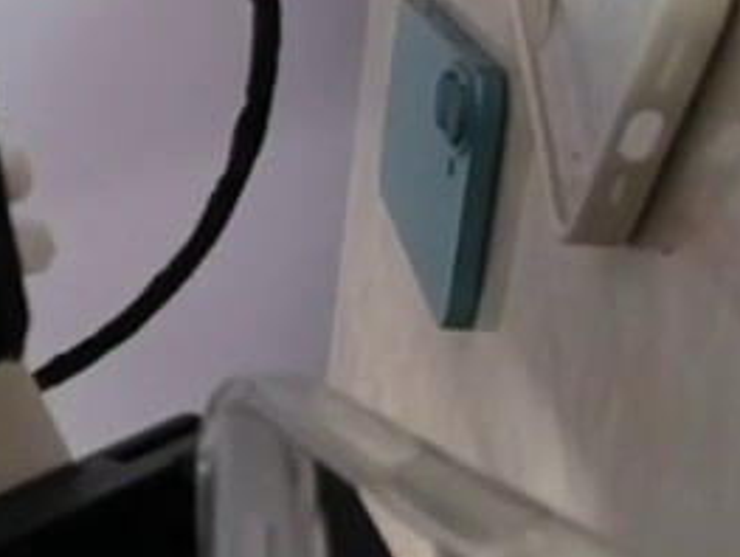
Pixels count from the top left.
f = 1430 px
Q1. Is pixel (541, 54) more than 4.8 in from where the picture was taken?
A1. yes

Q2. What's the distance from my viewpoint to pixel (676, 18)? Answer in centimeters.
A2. 21.1 cm

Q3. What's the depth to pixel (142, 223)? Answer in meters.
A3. 0.701 m

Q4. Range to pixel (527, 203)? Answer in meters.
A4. 0.331 m

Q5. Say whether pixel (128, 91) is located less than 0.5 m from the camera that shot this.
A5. no

